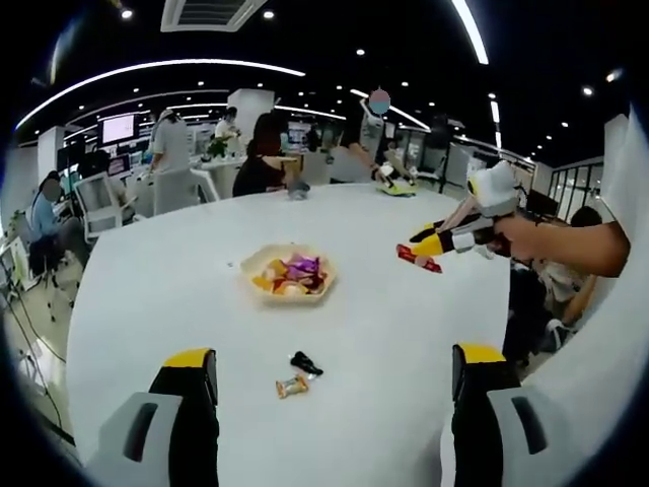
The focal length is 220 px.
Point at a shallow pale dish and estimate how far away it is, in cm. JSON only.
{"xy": [254, 266], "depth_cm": 46.9}
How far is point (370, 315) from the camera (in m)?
0.392
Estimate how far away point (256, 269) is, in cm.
47.0
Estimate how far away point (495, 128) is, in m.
3.513
